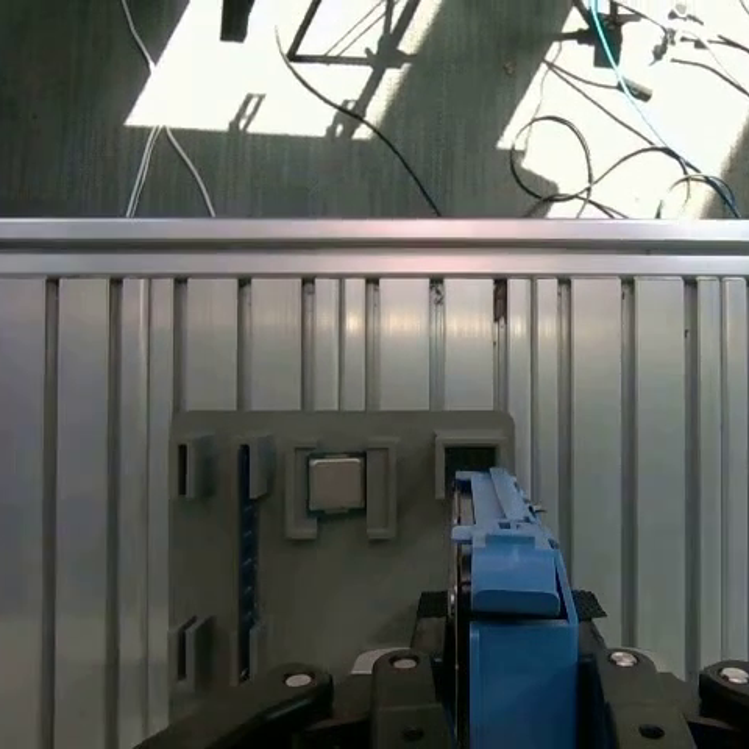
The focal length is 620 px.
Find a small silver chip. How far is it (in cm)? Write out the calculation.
Position in the image: (336, 475)
Edge pixels: (337, 456), (337, 512)
Size in the image = 512 - 456 = 56 px
Actual size ≈ 3.3 cm
Distance = focal length · actual size / size in the image = 620 · 3.3 / 56 = 36.5 cm
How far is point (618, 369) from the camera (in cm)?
38.8
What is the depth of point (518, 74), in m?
1.239
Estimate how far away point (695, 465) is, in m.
0.390
